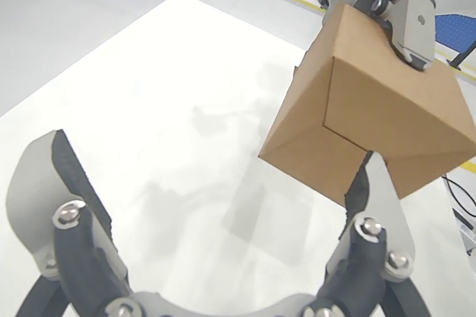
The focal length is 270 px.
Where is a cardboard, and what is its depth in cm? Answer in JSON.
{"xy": [353, 99], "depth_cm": 12.4}
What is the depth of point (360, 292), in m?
0.063
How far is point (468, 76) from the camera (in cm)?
268.5
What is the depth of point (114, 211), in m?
0.248
